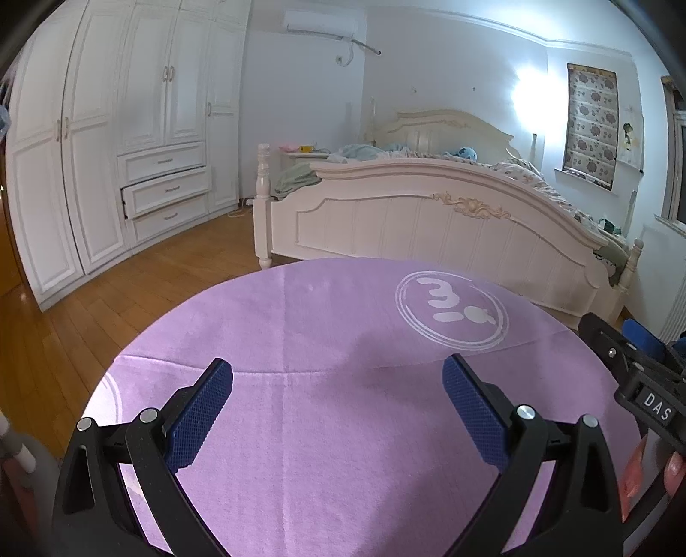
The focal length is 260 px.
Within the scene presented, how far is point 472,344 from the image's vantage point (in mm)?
255

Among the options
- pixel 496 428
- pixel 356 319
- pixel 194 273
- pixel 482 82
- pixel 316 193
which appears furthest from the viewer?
pixel 482 82

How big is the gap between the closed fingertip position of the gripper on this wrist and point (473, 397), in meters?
0.07

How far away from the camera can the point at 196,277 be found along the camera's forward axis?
4.524ft

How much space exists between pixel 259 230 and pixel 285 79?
205.3cm

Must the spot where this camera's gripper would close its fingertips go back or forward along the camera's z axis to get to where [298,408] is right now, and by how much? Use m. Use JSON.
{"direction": "forward", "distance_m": 0.052}

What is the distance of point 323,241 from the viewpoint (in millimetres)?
1219

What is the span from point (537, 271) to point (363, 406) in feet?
3.65

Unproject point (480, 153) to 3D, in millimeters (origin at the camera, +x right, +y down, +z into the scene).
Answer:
(1564, -1442, 2308)

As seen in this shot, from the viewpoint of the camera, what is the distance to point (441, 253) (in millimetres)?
1045

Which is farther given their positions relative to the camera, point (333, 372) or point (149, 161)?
point (149, 161)

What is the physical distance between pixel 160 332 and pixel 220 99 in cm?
252.4

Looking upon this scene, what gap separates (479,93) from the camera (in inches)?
78.93

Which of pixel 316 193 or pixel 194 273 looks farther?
pixel 194 273

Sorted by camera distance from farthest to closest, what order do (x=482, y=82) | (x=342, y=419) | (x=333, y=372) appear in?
(x=482, y=82)
(x=333, y=372)
(x=342, y=419)

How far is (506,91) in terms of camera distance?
1844 millimetres

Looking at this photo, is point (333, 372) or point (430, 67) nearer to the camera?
point (333, 372)

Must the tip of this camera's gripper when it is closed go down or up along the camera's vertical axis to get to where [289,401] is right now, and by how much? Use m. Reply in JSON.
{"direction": "down", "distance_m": 0.054}

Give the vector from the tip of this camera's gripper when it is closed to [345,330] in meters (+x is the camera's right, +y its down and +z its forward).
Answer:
(0.009, 0.011, 0.135)

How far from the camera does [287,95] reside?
7.285 feet

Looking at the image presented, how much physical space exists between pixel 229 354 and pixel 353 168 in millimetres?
930

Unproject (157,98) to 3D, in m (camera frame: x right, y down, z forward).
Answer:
(-1.328, -1.384, 1.230)

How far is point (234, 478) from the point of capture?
0.12 metres

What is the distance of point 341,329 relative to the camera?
0.27 meters

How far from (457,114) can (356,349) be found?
3.04 metres

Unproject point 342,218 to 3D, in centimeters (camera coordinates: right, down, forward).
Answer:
(2.4, -29.0, 112.6)

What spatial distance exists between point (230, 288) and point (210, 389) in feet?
0.77
